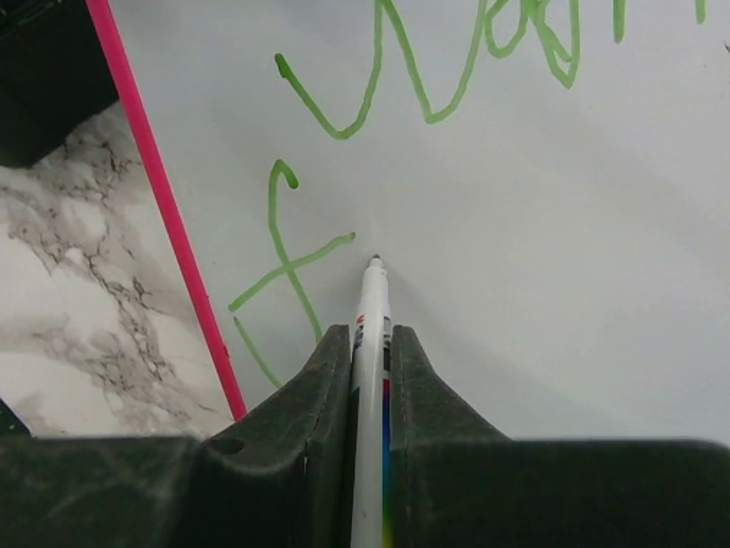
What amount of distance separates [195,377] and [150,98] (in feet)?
0.696

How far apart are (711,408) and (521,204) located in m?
0.124

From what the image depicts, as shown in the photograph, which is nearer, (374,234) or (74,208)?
(374,234)

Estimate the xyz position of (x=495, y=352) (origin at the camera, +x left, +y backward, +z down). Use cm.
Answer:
(-4.8, -20.4, 2.9)

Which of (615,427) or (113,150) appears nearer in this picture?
(615,427)

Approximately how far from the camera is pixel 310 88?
0.539 ft

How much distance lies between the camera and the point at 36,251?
38.4cm

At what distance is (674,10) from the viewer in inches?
6.17

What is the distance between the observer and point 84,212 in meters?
0.390

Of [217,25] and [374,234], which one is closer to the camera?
[217,25]

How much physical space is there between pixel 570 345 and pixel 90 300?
0.975 feet

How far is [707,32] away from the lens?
0.522ft

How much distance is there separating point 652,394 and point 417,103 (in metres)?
0.146

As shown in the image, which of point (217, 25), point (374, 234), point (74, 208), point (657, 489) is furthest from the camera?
point (74, 208)

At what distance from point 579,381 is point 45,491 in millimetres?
205

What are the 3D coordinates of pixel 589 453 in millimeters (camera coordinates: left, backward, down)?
(-14, -34, 11)

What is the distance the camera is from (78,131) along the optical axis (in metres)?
0.413

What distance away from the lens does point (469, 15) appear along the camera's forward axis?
6.16 inches

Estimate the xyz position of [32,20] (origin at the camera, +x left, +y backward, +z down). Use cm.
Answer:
(18.0, -31.3, -13.7)

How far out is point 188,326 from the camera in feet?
1.158

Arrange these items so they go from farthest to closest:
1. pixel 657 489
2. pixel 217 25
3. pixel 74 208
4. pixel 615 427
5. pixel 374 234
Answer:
pixel 74 208
pixel 615 427
pixel 374 234
pixel 217 25
pixel 657 489

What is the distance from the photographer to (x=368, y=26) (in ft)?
0.516

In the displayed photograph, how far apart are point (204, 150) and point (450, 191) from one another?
0.250 feet
